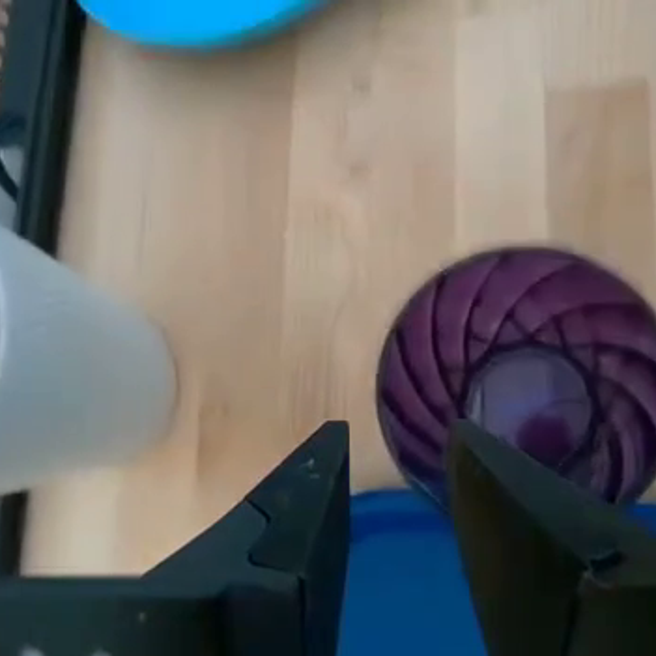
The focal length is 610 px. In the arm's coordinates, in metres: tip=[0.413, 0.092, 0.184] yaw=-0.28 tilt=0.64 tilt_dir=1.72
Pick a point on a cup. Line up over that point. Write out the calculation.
Cup: pixel (527, 397)
Going straight down, the gripper lands at: (494, 466)
Offset right in the image: about 0.019 m
Offset up in the image: about 0.016 m
Image right, in the arm's axes = (cos(yaw), sin(yaw)) = (cos(-0.28), sin(-0.28)) = (0.961, -0.276)
Image up, in the arm's axes = (-sin(yaw), cos(yaw)) = (0.276, 0.961)
Move = offset right * image right + offset up * image up = 0.019 * (0.961, -0.276) + 0.016 * (0.276, 0.961) = (0.023, 0.010) m
New position = tip + move = (0.413, 0.092) + (0.023, 0.010) = (0.436, 0.102) m
Distance to move = sqrt(0.023^2 + 0.010^2) = 0.025 m
Already lined up (within 0.02 m)? 0.025 >= 0.02, so no
